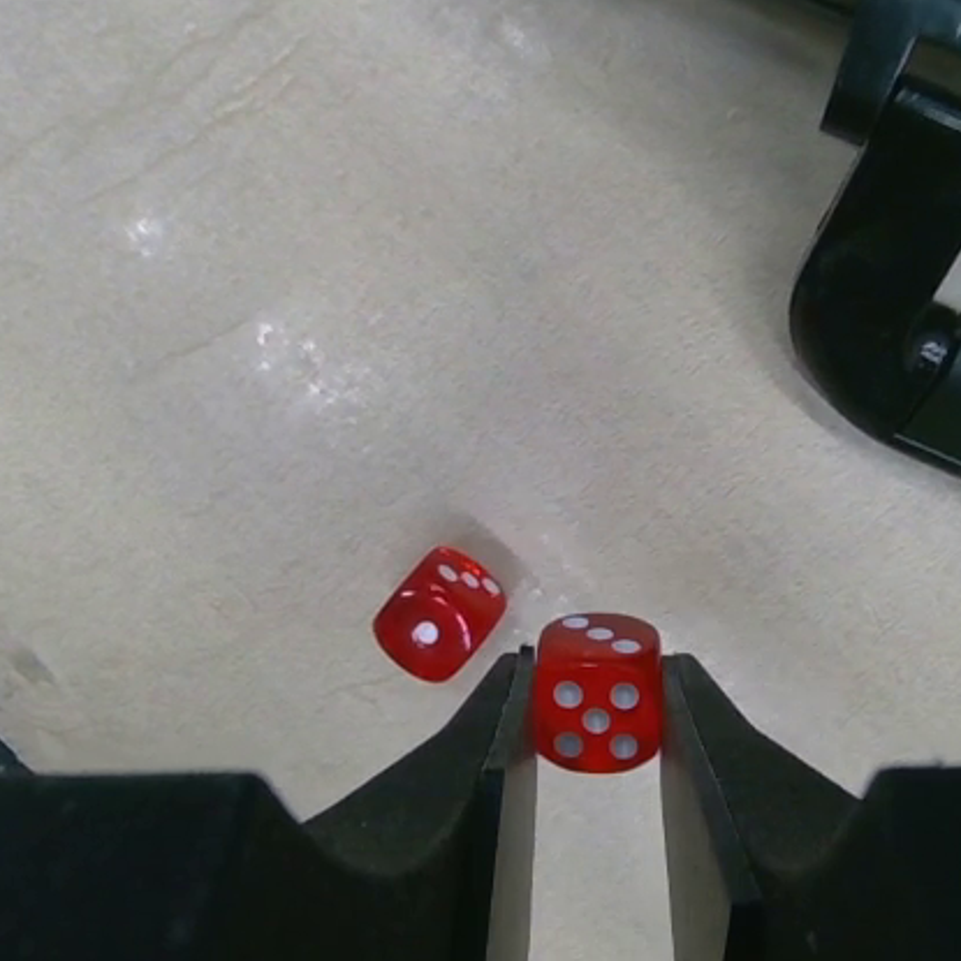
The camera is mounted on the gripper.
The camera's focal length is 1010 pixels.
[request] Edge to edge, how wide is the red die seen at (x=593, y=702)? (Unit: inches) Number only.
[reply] 0.6
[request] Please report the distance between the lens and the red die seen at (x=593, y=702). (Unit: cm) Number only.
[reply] 12.6
